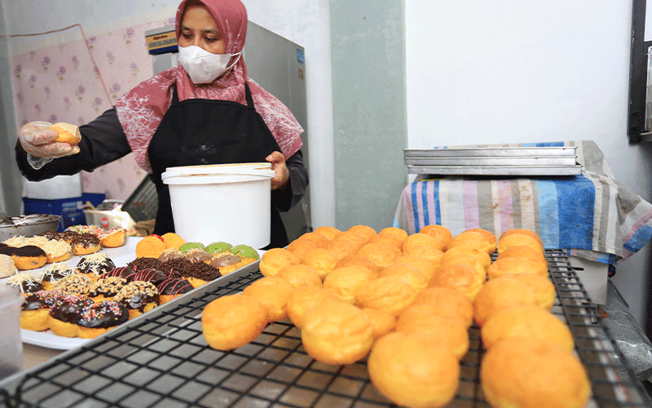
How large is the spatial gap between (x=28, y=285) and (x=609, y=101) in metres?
2.88

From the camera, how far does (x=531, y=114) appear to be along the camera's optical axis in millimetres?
2436

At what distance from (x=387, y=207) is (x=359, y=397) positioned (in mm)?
2372

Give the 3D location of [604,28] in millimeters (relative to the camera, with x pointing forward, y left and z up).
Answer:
(2240, -1654, 1044)

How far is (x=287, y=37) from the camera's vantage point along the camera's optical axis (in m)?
3.11

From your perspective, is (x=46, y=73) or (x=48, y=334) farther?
(x=46, y=73)

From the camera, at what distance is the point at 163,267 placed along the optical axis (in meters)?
0.89

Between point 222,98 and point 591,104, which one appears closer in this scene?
point 222,98

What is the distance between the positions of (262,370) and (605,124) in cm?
262

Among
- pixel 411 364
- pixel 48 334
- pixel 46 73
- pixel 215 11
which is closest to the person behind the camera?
pixel 411 364

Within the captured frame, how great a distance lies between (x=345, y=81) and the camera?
2727 mm

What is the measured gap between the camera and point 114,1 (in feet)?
12.7

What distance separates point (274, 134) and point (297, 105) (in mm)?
1170

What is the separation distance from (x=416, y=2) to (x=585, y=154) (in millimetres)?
1486

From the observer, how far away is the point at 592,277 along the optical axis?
1721mm

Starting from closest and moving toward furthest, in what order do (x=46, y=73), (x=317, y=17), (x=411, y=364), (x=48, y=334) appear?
(x=411, y=364) → (x=48, y=334) → (x=317, y=17) → (x=46, y=73)

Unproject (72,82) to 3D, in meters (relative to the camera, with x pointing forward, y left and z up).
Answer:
(4.20, 2.83, 1.36)

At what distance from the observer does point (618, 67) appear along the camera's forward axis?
2.24m

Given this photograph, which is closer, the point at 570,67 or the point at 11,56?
the point at 570,67

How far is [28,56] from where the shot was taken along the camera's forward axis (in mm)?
4402

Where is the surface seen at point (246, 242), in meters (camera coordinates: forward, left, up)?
(1.14, 0.24, -0.12)

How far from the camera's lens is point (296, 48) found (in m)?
2.92

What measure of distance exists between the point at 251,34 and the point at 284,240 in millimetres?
1477
